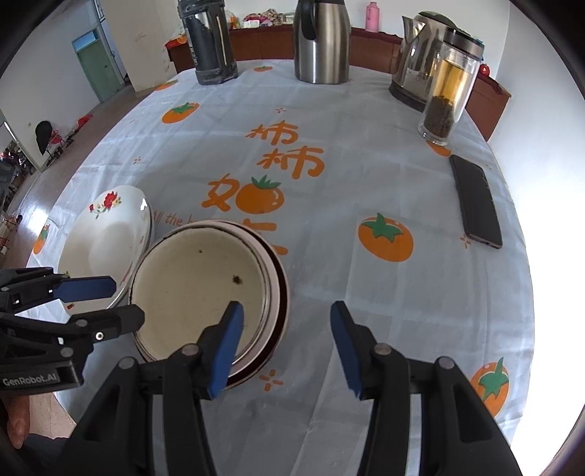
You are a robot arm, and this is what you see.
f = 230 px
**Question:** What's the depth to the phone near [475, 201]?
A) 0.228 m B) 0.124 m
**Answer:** A

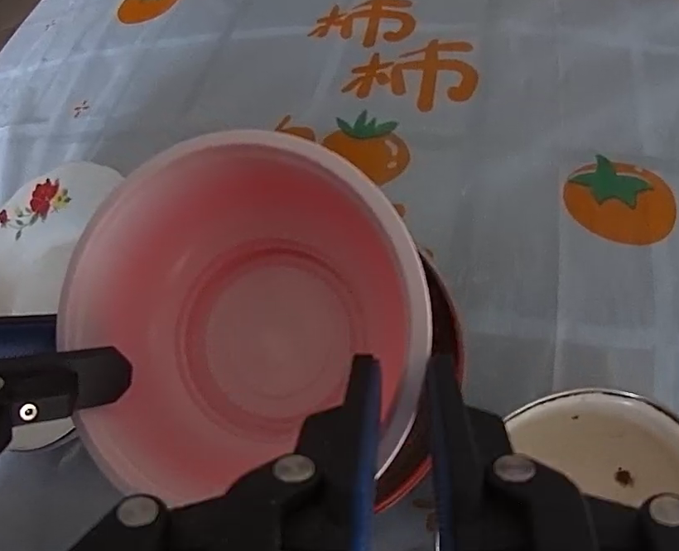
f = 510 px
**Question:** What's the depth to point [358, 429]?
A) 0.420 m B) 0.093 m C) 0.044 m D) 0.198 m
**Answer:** B

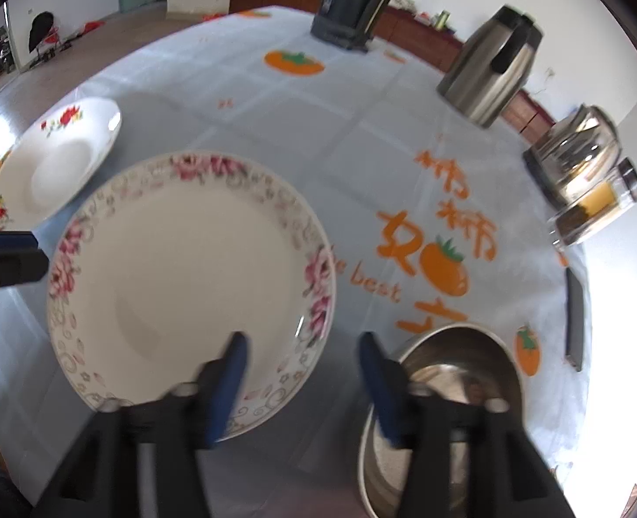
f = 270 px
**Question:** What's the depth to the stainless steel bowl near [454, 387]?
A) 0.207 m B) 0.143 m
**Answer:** B

